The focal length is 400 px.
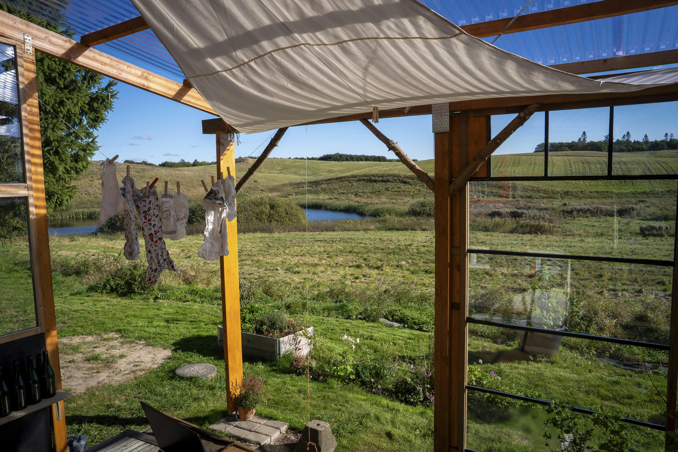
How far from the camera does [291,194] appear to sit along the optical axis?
14.4 metres

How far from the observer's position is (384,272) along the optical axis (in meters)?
11.7

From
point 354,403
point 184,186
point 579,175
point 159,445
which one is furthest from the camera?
point 184,186

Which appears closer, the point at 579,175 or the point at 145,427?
the point at 579,175

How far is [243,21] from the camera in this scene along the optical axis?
1423mm

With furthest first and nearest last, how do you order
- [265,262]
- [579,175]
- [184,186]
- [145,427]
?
1. [184,186]
2. [265,262]
3. [145,427]
4. [579,175]

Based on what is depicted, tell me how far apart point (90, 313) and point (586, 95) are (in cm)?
816

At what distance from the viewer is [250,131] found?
290 centimetres

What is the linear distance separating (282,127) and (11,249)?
187cm

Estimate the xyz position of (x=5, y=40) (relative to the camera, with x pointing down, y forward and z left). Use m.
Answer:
(-1.04, 2.26, 1.87)

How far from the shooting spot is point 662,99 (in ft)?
7.14

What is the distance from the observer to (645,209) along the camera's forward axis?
7.75ft

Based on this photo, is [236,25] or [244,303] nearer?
[236,25]

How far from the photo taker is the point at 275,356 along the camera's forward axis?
5.27 meters

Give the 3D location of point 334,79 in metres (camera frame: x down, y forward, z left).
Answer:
(-0.64, 1.77, 0.02)

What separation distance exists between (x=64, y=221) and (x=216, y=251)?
10.1m

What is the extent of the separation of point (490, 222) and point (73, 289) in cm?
894

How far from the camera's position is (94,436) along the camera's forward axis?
11.9 feet

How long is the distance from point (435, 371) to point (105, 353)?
5.12 m

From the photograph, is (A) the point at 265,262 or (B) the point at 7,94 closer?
(B) the point at 7,94

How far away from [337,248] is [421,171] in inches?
411

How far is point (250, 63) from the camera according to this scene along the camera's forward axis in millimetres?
1710

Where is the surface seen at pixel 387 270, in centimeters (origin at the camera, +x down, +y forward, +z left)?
(131, 1176, -141)
